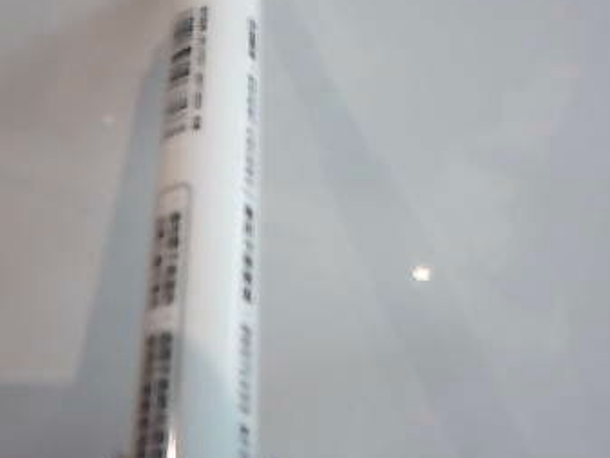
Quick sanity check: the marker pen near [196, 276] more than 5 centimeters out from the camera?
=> Yes
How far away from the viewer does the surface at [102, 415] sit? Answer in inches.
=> 8.2
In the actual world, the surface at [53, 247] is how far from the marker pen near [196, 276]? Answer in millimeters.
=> 96
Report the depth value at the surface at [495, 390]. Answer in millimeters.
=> 186
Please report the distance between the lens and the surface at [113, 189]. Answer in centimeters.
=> 18.1
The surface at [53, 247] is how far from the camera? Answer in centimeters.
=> 19.1
